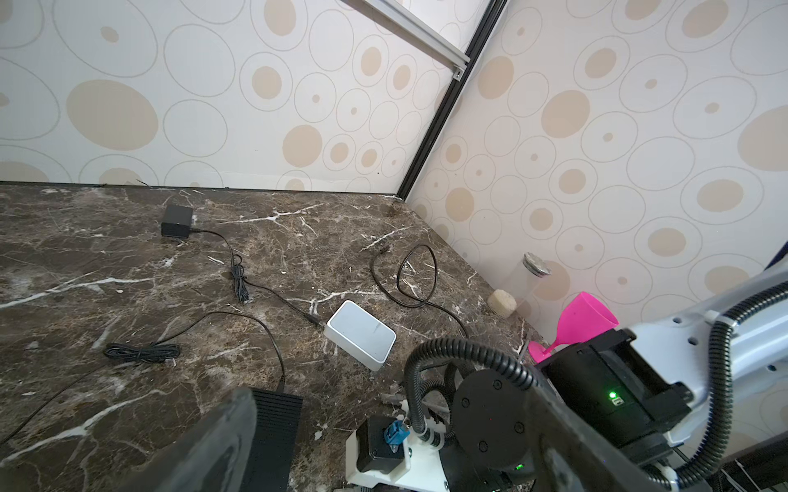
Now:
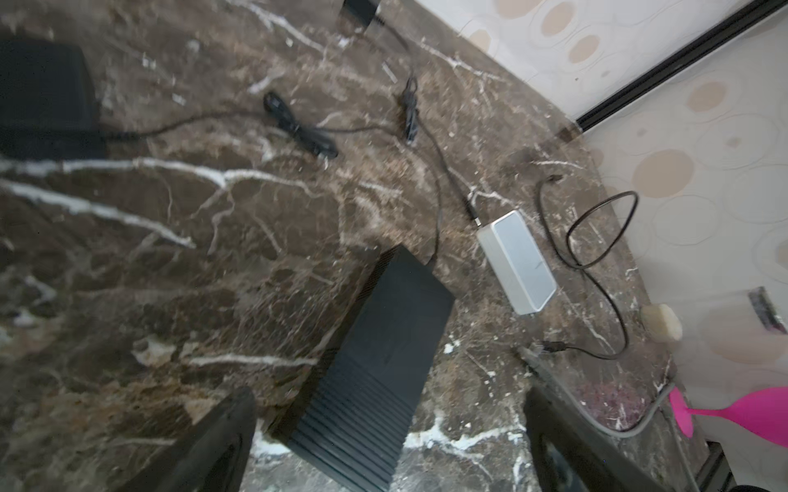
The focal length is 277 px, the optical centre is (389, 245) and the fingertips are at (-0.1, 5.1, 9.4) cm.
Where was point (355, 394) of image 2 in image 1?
out of view
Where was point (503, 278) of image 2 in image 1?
[353, 353]
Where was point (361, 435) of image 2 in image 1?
out of view
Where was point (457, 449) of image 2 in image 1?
out of view
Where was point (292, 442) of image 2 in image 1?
out of view
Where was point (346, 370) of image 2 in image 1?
out of view
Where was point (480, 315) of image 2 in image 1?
[341, 392]
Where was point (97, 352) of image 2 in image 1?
out of view
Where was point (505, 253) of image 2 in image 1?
[345, 337]
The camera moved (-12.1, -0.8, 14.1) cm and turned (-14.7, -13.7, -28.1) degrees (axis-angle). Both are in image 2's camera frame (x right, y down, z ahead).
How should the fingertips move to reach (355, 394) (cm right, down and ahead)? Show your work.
Same point in image 1: out of view, so can't triangulate
Depth ≈ 16.0 cm
Right of the camera ≈ -2.0 cm
Down from the camera ≈ 8.1 cm
From the fingertips = (right, down, depth) - fingertips = (-2.0, 8.1, 16.0) - (-0.1, 5.1, 9.4) = (-1.9, 3.0, 6.6) cm
Would closing now pinch that exact spot? no
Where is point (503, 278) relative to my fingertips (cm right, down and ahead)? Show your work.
Same point in image 1: (353, 353)
Lens distortion: small
With the camera's turn undone = (353, 353) rotated by (14.7, 13.7, 28.1) degrees = (391, 267)
Parallax in x = 391 - 503 = -112 px
Pixels from centre = 391 - 389 = 2 px
Depth = (focal length * move right - pixels from centre * move ahead) / parallax = (277 * (-12.1) - 2 * 14.1) / (-112) = (-3351.7 - 28.2) / (-112) = -3379.9 / (-112) = 30.2 cm
Right of the camera ≈ 12.5 cm
Down from the camera ≈ 3.3 cm
From the fingertips = (right, down, depth) - fingertips = (12.5, 3.3, 30.2) - (-0.1, 5.1, 9.4) = (12.6, -1.8, 20.8) cm
Would closing now pinch that exact spot? no
